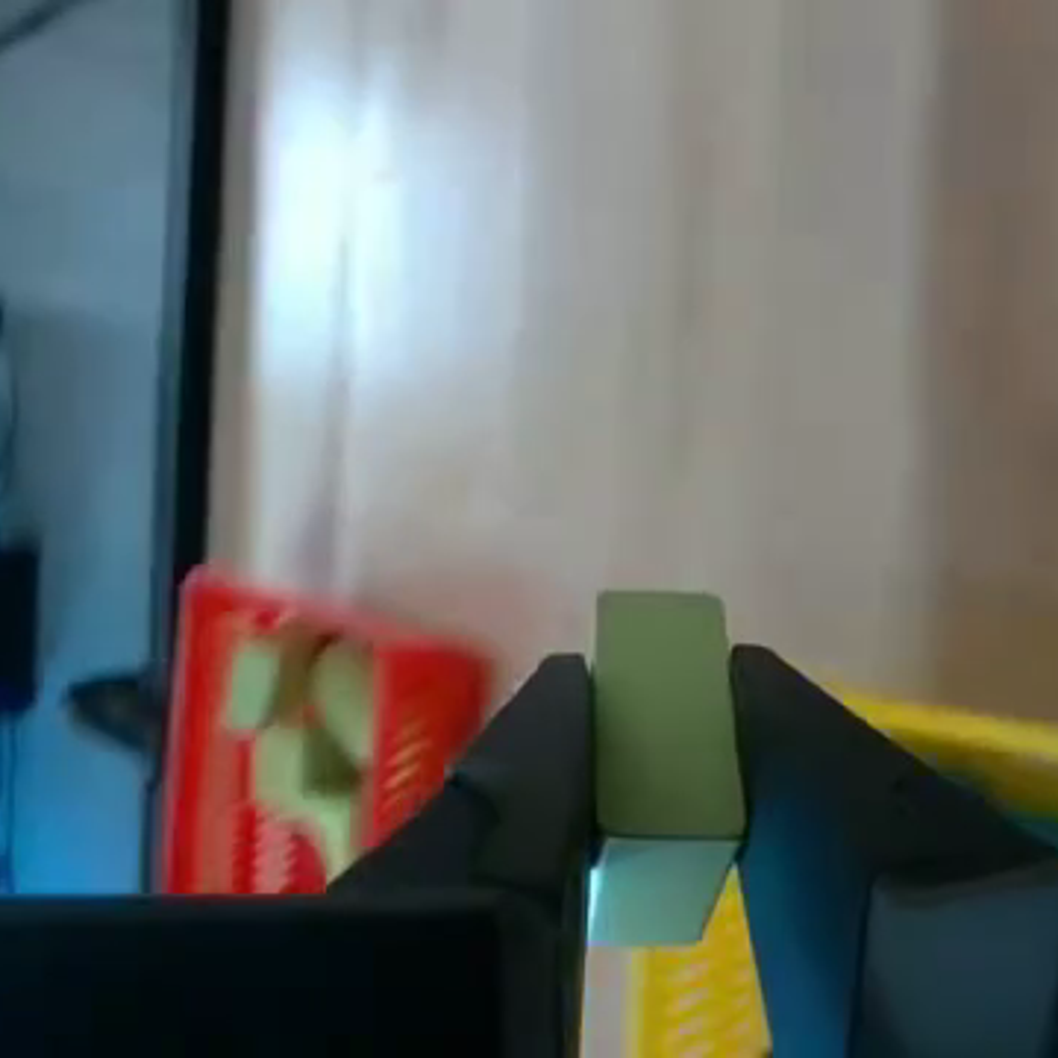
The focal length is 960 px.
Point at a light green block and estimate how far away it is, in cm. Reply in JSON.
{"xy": [656, 739], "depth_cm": 9.5}
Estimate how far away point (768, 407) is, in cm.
25.9
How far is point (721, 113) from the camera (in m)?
0.268
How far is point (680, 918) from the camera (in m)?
0.103
